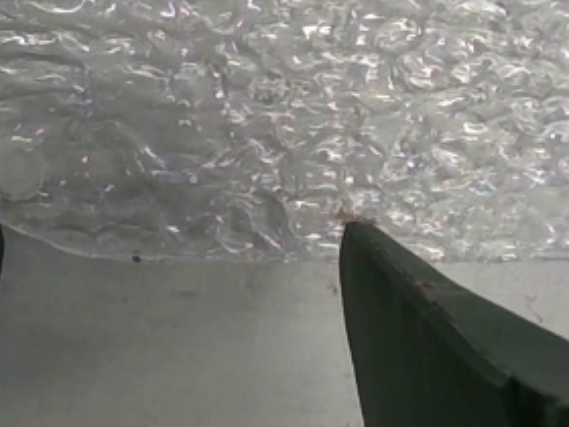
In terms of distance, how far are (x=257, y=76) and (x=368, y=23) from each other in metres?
0.028

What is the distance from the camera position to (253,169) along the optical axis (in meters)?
0.169

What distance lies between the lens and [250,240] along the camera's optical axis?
17.4 cm

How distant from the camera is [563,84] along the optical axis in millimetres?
202

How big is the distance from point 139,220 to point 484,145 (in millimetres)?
86

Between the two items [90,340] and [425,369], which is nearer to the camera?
[425,369]

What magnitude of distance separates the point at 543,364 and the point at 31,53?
0.334 ft

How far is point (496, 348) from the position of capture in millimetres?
90

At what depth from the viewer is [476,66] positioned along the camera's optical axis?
189mm

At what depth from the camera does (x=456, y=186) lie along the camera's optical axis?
0.195 meters

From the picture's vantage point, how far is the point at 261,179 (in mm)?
171

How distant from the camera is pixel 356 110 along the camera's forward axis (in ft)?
0.582

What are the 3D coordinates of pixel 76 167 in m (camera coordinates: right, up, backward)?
(-0.040, 0.009, -0.151)

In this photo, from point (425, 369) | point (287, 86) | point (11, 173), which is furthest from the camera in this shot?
point (287, 86)

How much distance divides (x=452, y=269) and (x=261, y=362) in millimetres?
53

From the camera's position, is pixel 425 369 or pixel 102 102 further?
pixel 102 102

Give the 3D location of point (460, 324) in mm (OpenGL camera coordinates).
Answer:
(20, -13, -97)

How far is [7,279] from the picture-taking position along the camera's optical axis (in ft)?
0.496

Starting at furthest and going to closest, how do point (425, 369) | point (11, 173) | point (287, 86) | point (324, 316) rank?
point (324, 316), point (287, 86), point (11, 173), point (425, 369)

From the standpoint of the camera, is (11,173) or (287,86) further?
(287,86)

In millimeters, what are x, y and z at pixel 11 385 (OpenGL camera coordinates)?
(-54, -34, -157)

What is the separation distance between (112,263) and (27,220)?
2.0 centimetres

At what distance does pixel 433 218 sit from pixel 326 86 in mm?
45
